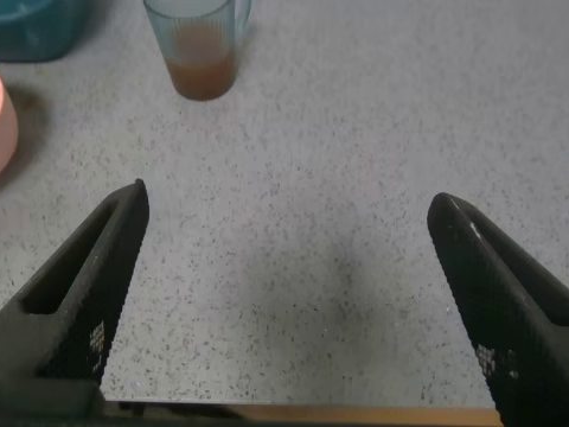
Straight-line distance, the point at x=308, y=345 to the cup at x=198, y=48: 28 centimeters.
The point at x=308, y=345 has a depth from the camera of 31 centimeters.
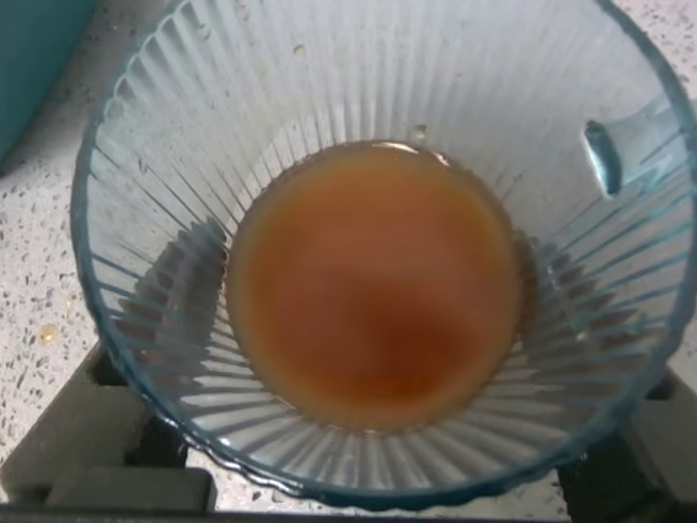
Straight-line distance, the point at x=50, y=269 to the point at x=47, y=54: 9 centimeters.
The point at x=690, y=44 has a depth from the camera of 19 centimeters.
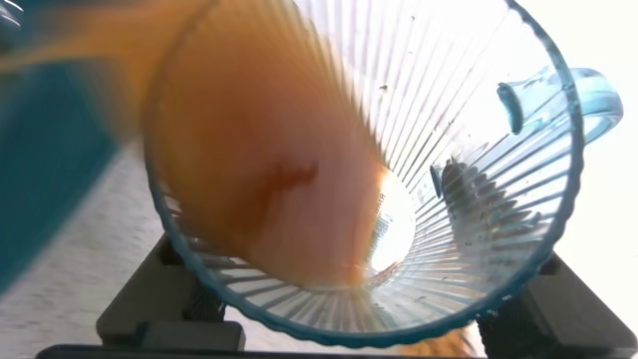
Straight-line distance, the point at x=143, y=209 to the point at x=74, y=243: 5 centimeters.
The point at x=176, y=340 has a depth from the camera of 6 centimeters.
